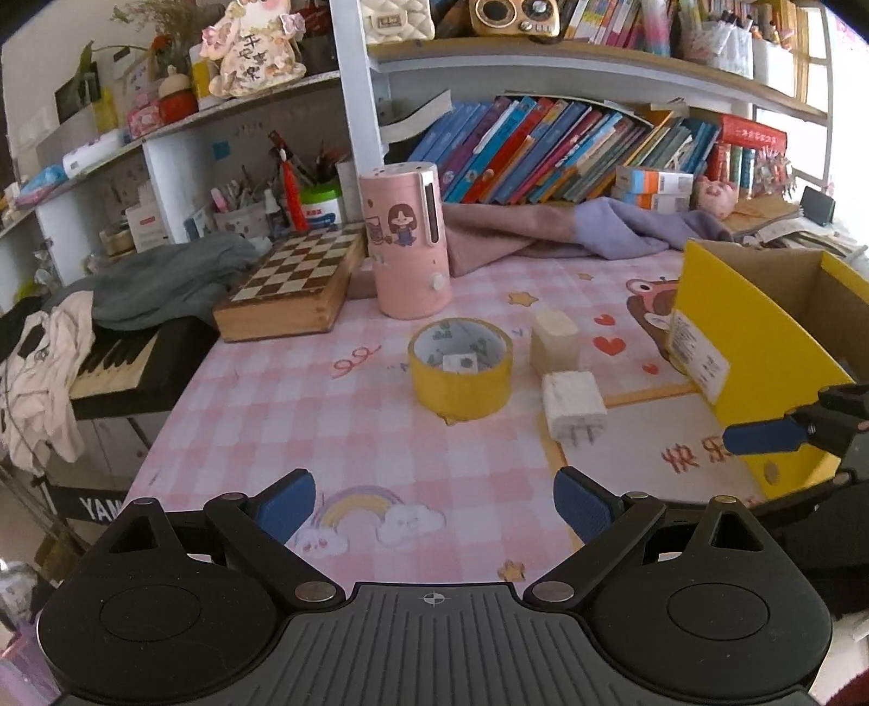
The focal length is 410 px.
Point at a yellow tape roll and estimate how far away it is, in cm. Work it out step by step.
Position in the image: (454, 395)
Opposite edges: (411, 374), (512, 363)
Apparent size = sqrt((512 - 411)**2 + (374 - 363)**2) = 102 px
Physical size ~ 8.2 cm
Depth = focal length * physical size / apparent size = 410 * 8.2 / 102 = 33.0 cm
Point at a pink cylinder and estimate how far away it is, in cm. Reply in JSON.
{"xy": [405, 229], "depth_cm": 39.3}
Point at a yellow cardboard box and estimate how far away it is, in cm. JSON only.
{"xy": [764, 327], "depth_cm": 21.9}
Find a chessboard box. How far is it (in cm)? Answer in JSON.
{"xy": [297, 312], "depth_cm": 43.7}
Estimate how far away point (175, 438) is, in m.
0.34
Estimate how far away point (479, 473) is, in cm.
28.4
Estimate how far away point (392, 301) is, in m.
0.45
